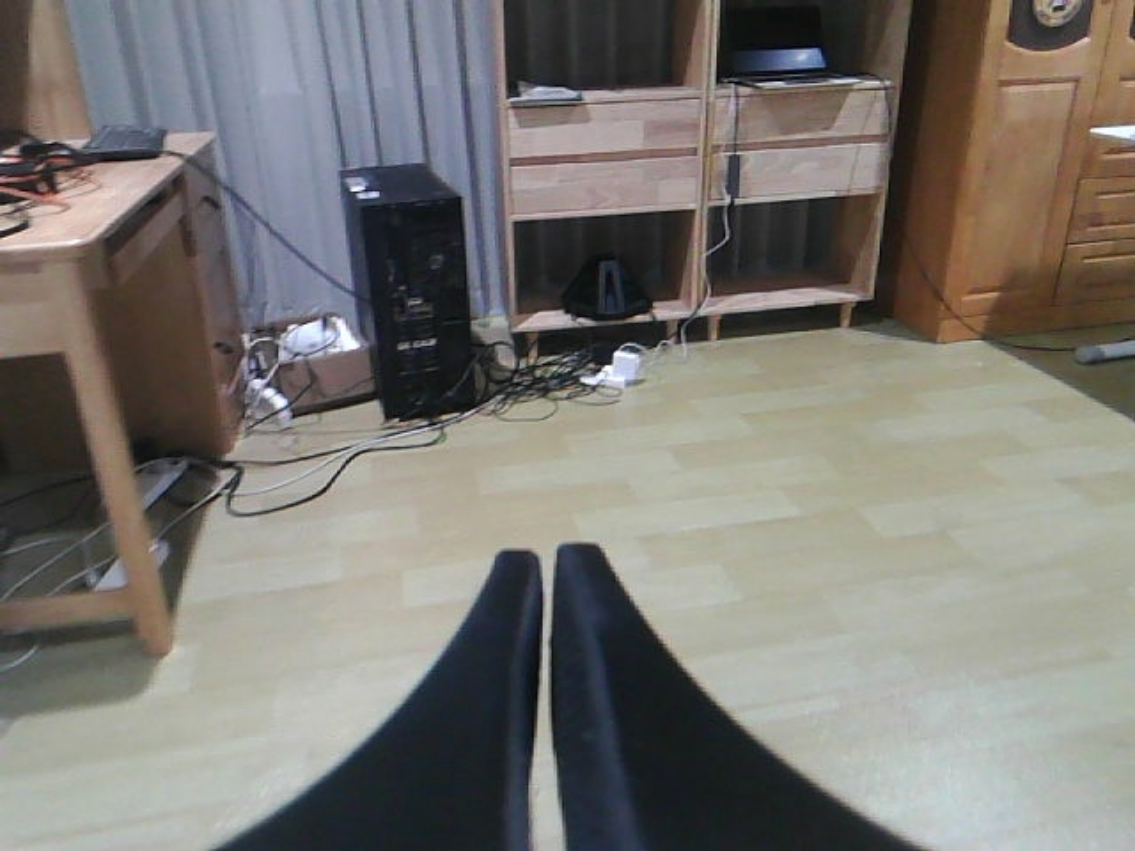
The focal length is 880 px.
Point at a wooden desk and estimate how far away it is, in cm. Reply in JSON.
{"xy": [89, 233], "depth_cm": 130.7}
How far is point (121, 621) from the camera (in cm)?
160.4
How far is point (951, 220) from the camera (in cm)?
258.1
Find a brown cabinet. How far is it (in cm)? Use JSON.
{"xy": [1011, 160], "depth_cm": 251.6}
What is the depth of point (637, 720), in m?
0.077
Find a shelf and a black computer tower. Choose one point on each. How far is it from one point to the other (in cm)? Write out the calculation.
Shelf: at (692, 160), depth: about 252.3 cm
Black computer tower: at (412, 286), depth: about 218.9 cm
Difference across the image: about 85.2 cm
Depth difference = 252.3 - 218.9 = 33.4 cm
Distance = sqrt(difference across the image^2 + depth difference^2) = sqrt(85.2^2 + 33.4^2) = 91.5 cm
